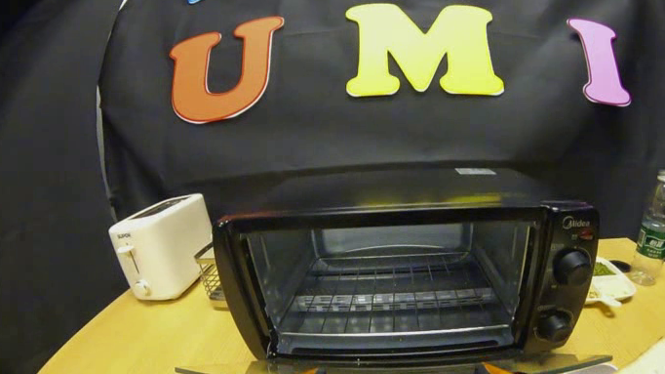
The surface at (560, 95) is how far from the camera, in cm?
approx. 52.7 cm
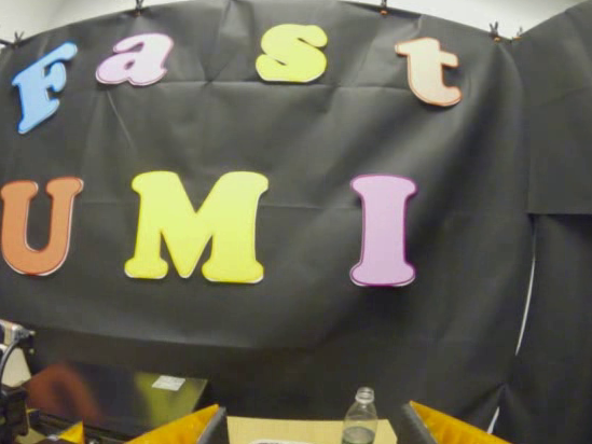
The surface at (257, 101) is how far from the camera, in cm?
approx. 84.4 cm
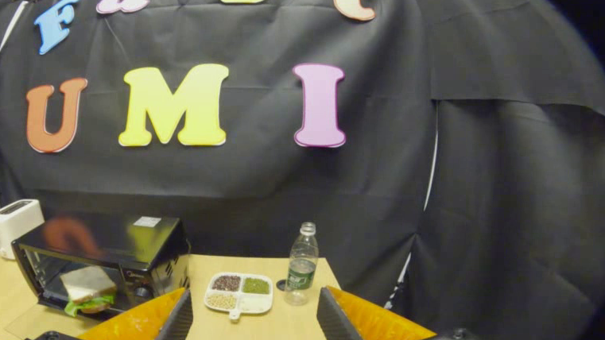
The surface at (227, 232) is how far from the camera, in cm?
approx. 75.9 cm
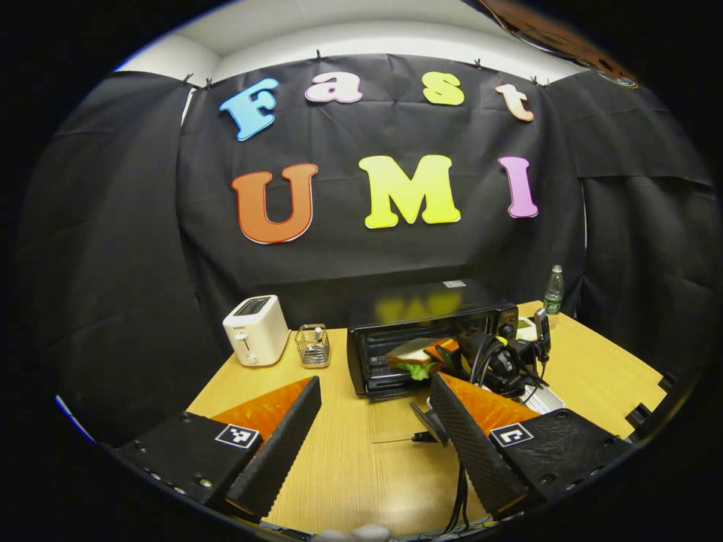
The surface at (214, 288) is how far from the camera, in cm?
approx. 77.4 cm
